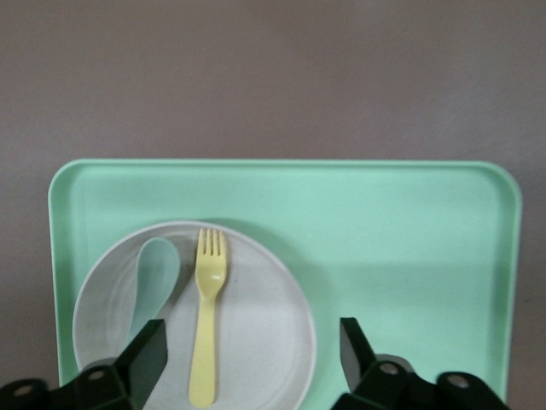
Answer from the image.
Judging by the wrist camera, the tool tip reaches alignment with the plate seen at 266,346 by moving down.
The distance from the camera to the green tray seen at 403,247 is 0.270 meters.
The Euclidean distance from the gripper fingertips to the spoon seen at 158,266 is 0.144 meters.
The side of the gripper that the green tray seen at 403,247 is on is the right.
To center on the fork seen at 211,258, the arm must translate left.
